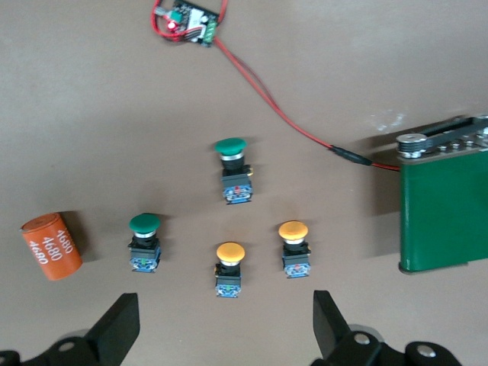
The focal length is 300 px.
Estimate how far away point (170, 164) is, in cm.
38.1
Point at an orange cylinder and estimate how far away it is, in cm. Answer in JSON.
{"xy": [51, 245], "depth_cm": 37.7}
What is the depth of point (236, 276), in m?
0.42
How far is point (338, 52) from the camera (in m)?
0.34
